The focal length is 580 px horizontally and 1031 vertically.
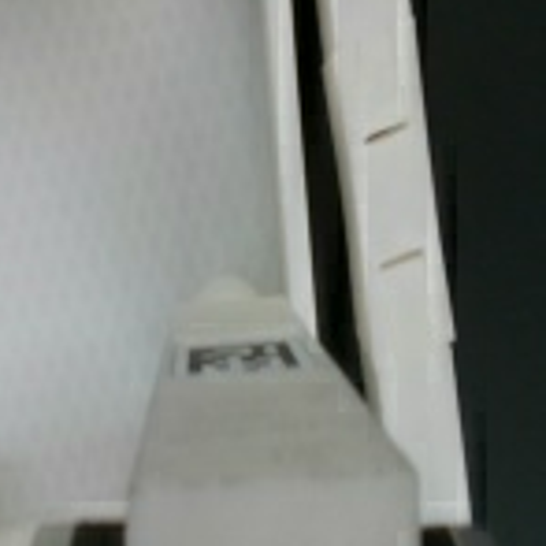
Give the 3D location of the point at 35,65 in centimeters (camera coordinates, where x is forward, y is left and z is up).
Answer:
(17.8, 7.4, 3.7)

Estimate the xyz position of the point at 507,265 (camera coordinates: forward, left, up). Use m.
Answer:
(0.191, -0.073, 0.001)

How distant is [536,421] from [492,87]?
0.201 ft

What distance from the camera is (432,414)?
16.3 centimetres

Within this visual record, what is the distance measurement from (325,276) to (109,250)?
0.222 ft

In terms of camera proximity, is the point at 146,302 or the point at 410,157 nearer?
the point at 410,157

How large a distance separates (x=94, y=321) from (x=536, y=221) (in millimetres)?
139

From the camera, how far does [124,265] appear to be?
0.599ft

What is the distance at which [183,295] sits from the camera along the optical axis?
18.3 cm

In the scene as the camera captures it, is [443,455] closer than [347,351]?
Yes

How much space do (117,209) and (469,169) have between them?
110mm

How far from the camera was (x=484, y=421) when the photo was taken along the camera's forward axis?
0.635 ft

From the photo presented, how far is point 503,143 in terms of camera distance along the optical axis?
0.188 meters

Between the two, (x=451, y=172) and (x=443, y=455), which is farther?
(x=451, y=172)

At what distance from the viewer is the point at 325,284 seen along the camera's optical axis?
18.3 cm

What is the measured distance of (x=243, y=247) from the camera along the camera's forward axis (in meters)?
0.184

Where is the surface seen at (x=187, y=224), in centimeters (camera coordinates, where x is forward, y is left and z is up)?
(18.3, 2.7, 0.9)

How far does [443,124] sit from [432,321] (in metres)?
0.043

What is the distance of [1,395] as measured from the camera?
18.2cm

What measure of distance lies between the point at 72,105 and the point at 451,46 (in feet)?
0.387

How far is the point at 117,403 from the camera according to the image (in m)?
0.179
